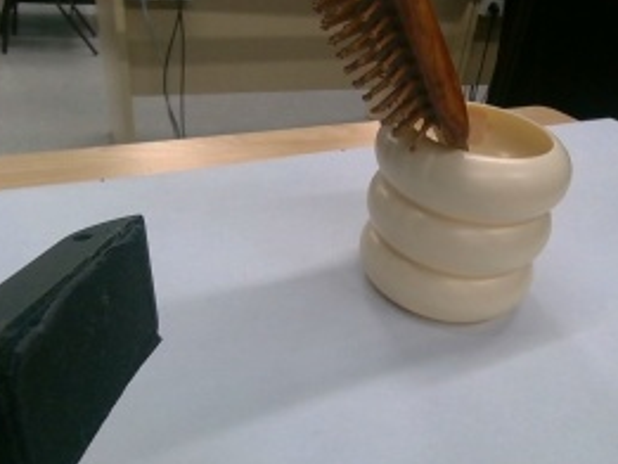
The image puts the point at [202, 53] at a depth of 1507mm.
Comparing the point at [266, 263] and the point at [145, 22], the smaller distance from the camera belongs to the point at [266, 263].
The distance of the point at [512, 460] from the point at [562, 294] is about 138mm.
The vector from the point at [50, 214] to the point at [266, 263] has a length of 146mm.
